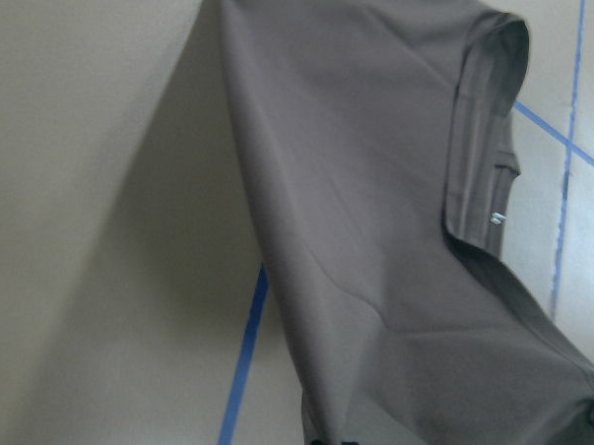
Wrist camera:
<question>Using depth, how far is pixel [233, 351] from pixel [179, 370]?
1: 0.019 m 2: 0.081 m 3: 0.039 m</question>
<answer>3</answer>
<question>Using depth, how far is pixel [400, 177] from pixel [323, 14]?
1: 0.227 m 2: 0.150 m 3: 0.523 m 4: 0.345 m</question>
<answer>2</answer>
<question>Using depth, how far is pixel [169, 359] from pixel [87, 438]?
1: 0.062 m 2: 0.037 m 3: 0.103 m</question>
<answer>1</answer>
